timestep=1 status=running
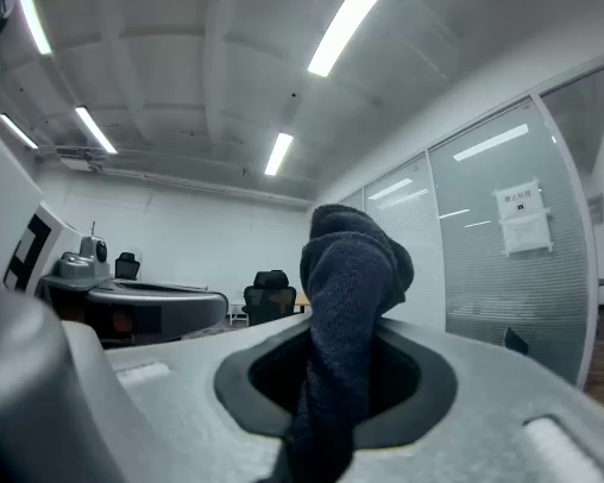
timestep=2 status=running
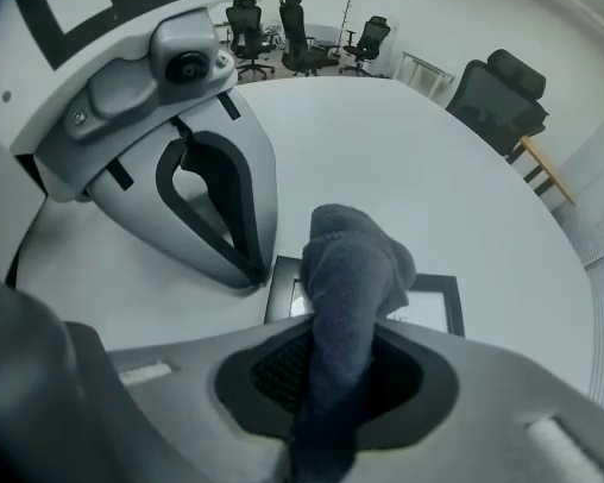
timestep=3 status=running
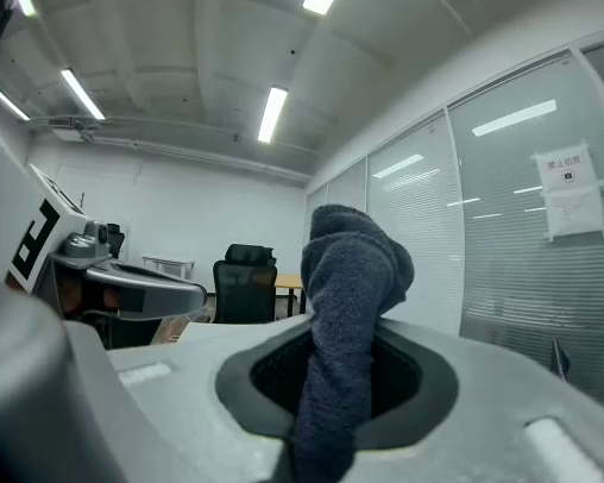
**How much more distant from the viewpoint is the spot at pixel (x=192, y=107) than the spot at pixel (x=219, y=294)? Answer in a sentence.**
How much farther the spot at pixel (x=192, y=107) is than the spot at pixel (x=219, y=294) from the camera: 1.76 m.

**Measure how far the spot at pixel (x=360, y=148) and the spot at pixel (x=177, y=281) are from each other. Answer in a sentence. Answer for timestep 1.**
The direct distance between the spot at pixel (x=360, y=148) and the spot at pixel (x=177, y=281) works out to 4.87 m.

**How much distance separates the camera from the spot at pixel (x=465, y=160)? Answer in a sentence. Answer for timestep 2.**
The estimated depth of the spot at pixel (x=465, y=160) from the camera is 0.24 m.

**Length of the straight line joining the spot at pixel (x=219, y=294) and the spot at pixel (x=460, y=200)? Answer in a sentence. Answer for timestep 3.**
The estimated distance from the spot at pixel (x=460, y=200) to the spot at pixel (x=219, y=294) is 2.09 m.

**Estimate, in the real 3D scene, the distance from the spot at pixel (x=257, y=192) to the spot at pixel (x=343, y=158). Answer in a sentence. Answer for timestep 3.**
The spot at pixel (x=343, y=158) lies at a distance from the spot at pixel (x=257, y=192) of about 2.42 m.

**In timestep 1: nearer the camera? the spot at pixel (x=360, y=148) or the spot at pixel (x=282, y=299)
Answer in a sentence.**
Weighing the spot at pixel (x=360, y=148) against the spot at pixel (x=282, y=299) for camera distance, the nearer is the spot at pixel (x=282, y=299).

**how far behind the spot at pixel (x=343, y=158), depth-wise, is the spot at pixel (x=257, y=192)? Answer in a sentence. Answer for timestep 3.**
Along the optical axis, the spot at pixel (x=257, y=192) lies beyond the spot at pixel (x=343, y=158) by 1.56 m.

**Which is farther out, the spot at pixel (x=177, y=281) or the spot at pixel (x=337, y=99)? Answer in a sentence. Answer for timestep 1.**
Between the spot at pixel (x=177, y=281) and the spot at pixel (x=337, y=99), the one lying at greater depth is the spot at pixel (x=177, y=281).

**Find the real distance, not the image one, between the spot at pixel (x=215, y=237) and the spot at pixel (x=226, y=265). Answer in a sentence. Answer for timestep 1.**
The distance from the spot at pixel (x=215, y=237) to the spot at pixel (x=226, y=265) is 0.75 m.

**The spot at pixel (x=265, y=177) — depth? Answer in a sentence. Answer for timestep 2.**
The camera is separated from the spot at pixel (x=265, y=177) by 0.11 m.

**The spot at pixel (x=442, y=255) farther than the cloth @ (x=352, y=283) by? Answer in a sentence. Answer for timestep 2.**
Seen from the camera, the spot at pixel (x=442, y=255) lies further off than the cloth @ (x=352, y=283) by about 0.06 m.

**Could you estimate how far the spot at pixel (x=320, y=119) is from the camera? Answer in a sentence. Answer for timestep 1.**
The range from the camera to the spot at pixel (x=320, y=119) is 3.01 m.

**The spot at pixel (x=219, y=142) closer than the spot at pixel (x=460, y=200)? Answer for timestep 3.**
nope

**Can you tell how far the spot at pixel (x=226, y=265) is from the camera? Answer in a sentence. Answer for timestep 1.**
Relative to the camera, the spot at pixel (x=226, y=265) sits at a depth of 4.38 m.

